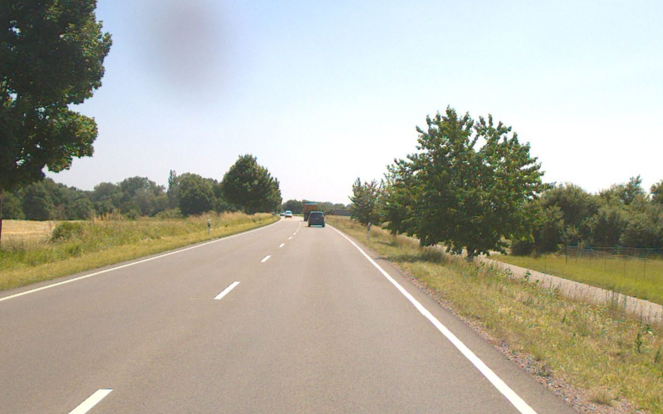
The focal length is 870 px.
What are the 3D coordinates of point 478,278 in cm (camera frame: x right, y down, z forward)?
(382, 176, 2244)

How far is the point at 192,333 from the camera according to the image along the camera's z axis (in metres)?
10.9

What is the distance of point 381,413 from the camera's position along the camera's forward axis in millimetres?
6705

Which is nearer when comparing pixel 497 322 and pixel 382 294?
pixel 497 322

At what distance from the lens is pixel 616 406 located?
7276mm

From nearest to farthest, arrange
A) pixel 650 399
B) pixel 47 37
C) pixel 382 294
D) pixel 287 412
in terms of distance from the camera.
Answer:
pixel 287 412, pixel 650 399, pixel 382 294, pixel 47 37

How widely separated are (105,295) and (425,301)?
5718 mm

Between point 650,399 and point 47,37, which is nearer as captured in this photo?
point 650,399

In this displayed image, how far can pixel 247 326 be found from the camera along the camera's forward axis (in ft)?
38.3

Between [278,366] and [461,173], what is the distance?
24.3m

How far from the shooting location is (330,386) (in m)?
7.76

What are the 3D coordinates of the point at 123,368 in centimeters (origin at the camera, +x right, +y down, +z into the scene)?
(-201, 149, 842)

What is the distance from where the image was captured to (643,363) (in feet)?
32.6

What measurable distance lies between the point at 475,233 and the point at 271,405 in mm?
25014

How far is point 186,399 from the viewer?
7190 mm

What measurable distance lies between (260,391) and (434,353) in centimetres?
263

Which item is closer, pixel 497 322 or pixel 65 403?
pixel 65 403

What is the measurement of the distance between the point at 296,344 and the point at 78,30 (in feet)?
50.9

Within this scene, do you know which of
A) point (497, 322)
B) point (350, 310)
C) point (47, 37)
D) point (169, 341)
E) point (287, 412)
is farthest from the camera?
point (47, 37)

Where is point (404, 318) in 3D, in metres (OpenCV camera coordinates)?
(1.07, 1.56, 12.74)

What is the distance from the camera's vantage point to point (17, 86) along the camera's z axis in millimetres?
25530

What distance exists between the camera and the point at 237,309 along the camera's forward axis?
13.7 meters

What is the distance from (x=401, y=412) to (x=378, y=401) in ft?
1.22
